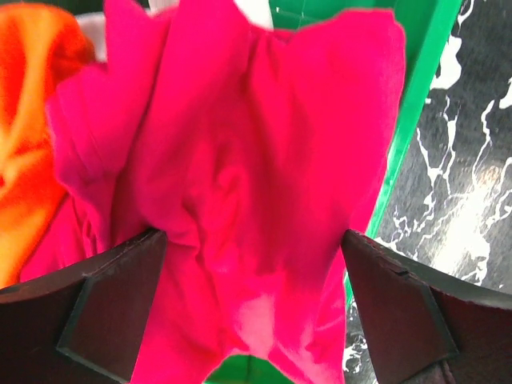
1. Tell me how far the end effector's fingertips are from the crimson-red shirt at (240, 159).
Roughly 3.6 centimeters
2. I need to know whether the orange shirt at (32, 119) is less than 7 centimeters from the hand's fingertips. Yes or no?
No
